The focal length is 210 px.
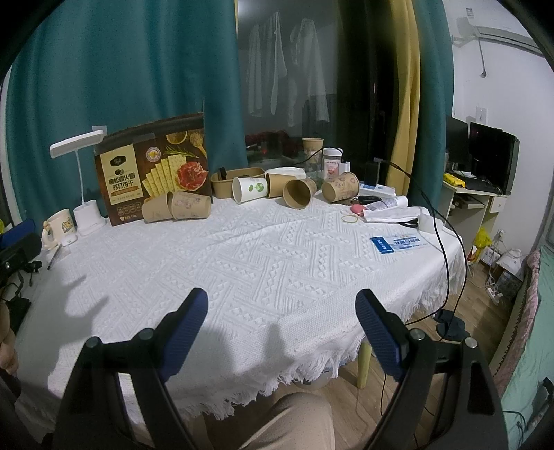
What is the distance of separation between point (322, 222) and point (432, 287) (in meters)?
0.281

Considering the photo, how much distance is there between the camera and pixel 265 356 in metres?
0.202

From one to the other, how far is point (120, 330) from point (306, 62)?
1.628 metres

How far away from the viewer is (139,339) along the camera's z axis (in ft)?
0.209

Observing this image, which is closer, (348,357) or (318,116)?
(348,357)

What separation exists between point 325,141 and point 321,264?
1183mm

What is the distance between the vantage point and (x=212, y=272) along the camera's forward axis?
32.5 cm

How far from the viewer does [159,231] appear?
0.450 m

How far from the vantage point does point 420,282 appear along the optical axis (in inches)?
11.26

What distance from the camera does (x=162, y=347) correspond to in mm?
64

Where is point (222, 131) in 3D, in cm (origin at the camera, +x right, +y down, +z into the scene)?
(-17.8, -30.9, 58.6)

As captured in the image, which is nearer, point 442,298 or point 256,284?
point 256,284

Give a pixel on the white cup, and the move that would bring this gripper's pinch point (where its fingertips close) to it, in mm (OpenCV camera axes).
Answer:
[249, 188], offset (-81, -149, 417)

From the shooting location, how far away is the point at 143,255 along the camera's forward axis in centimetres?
36.6

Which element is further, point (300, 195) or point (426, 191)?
point (426, 191)

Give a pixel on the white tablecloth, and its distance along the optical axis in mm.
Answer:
(262,256), 362 mm

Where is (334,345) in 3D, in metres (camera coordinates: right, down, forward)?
(0.067, 0.141, 0.228)

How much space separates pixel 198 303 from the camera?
0.101m

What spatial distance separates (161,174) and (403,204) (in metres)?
0.640
